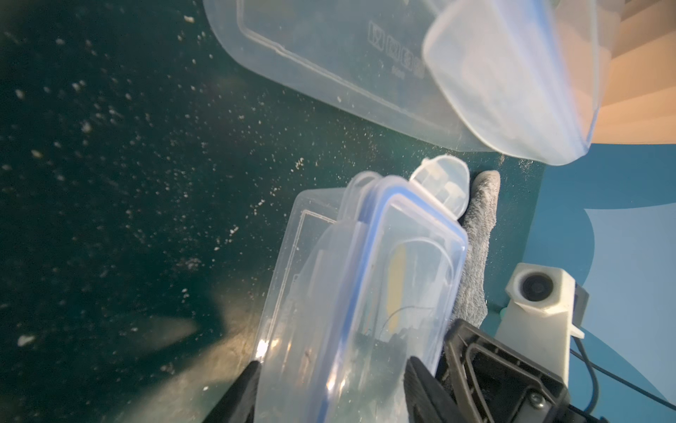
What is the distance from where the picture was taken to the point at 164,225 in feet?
0.27

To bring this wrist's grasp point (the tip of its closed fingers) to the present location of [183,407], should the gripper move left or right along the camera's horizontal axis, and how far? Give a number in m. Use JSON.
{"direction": "left", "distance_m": 0.062}

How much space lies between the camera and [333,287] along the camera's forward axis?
0.244 feet

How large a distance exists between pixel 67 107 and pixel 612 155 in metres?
0.74

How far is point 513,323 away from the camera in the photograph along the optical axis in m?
0.18

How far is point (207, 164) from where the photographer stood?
89mm

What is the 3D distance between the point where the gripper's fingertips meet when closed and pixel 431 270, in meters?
0.06

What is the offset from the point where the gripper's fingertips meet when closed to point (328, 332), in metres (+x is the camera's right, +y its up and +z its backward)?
(-0.002, 0.020, 0.024)

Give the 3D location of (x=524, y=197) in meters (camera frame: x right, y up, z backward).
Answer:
(0.337, 0.047, -0.419)

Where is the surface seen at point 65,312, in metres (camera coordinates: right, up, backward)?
(-0.080, -0.024, -0.070)

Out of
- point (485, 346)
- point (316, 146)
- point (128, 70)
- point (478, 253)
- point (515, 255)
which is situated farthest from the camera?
point (515, 255)

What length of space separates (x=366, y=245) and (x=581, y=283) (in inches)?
25.02

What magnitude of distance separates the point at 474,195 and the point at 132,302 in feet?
0.90

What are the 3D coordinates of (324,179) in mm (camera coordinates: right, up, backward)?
(-6, 23, -125)

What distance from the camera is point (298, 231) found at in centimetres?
11.8

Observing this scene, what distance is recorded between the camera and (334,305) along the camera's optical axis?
2.83 inches

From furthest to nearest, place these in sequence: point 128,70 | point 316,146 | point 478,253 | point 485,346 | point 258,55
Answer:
point 478,253 > point 485,346 > point 316,146 > point 258,55 > point 128,70

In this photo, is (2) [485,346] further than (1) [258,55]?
Yes

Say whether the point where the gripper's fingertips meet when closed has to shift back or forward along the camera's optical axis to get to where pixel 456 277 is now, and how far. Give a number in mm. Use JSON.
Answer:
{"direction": "forward", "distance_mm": 28}

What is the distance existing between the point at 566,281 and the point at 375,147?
6.06 inches

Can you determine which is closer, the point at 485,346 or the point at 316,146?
the point at 316,146

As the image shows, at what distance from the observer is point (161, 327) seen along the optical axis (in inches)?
3.42

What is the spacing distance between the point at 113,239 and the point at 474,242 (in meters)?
0.27

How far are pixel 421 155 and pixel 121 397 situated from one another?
20.4 centimetres

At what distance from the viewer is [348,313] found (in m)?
0.07

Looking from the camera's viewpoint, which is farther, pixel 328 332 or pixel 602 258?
pixel 602 258

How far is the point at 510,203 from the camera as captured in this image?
1.214 ft
